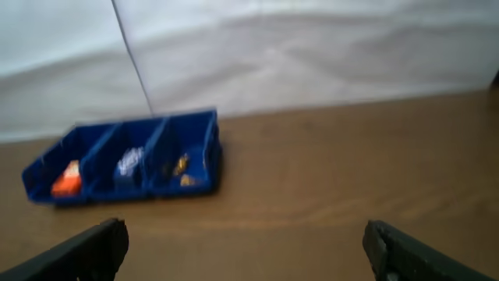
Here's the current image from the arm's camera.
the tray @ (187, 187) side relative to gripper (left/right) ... left
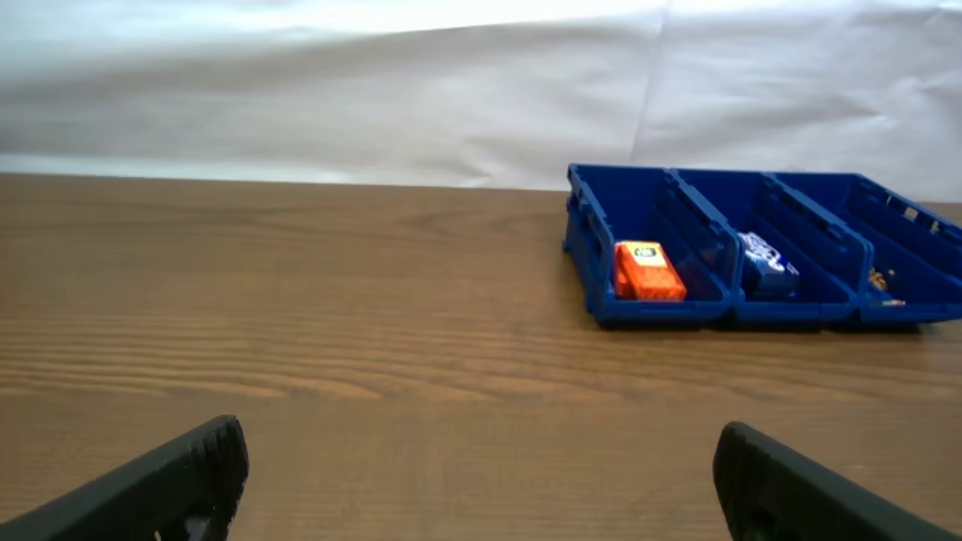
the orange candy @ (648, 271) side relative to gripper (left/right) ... right
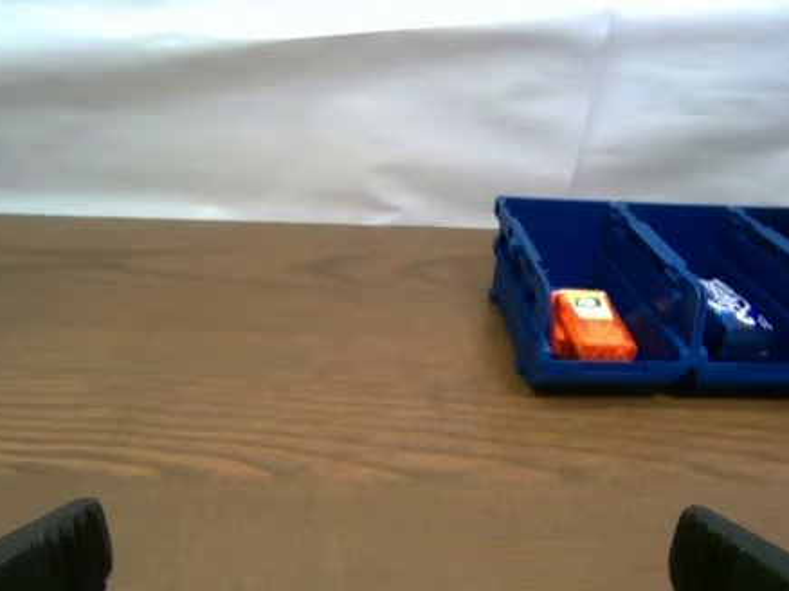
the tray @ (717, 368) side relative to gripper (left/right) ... right
